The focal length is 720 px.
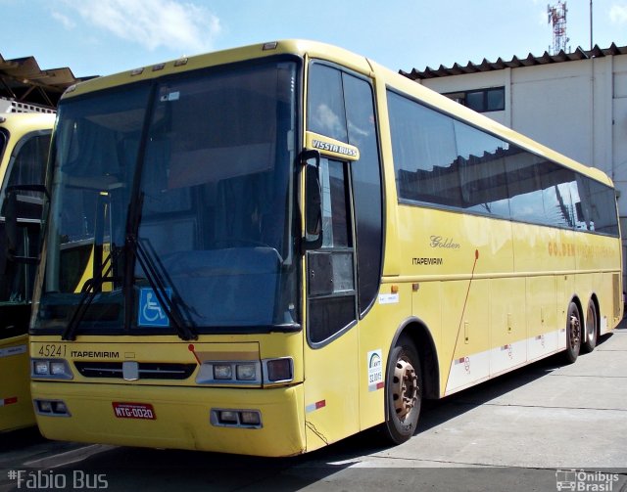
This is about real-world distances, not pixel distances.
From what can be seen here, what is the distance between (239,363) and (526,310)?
249 inches

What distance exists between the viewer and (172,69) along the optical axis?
5.94 meters

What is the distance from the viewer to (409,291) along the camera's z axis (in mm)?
6965

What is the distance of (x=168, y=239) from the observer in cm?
553

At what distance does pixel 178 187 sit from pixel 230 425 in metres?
1.86

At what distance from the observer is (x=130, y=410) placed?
18.2ft

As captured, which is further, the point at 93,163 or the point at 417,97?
the point at 417,97

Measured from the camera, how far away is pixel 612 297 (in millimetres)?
16344

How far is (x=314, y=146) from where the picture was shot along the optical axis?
553 centimetres

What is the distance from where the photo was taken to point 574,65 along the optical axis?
79.3 feet

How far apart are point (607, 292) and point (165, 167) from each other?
1277 centimetres

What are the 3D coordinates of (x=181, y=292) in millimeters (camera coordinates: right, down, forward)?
(-971, 347, 5340)

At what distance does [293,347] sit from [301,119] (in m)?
1.70

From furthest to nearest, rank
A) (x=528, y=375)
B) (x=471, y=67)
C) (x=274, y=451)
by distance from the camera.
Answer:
(x=471, y=67) > (x=528, y=375) > (x=274, y=451)

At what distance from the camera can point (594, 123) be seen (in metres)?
23.8

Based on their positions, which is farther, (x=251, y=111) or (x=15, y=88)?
(x=15, y=88)

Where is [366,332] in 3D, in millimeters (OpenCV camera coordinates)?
(450, 727, 6109)

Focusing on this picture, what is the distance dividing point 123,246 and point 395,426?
116 inches

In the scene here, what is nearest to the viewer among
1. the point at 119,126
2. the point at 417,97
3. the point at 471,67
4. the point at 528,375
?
the point at 119,126

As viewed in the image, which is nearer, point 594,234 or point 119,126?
point 119,126

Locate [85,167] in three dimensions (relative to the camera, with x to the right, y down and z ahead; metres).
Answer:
(-1.94, -0.67, 6.17)

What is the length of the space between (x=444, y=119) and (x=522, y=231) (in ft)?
9.10

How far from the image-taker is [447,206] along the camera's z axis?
805cm
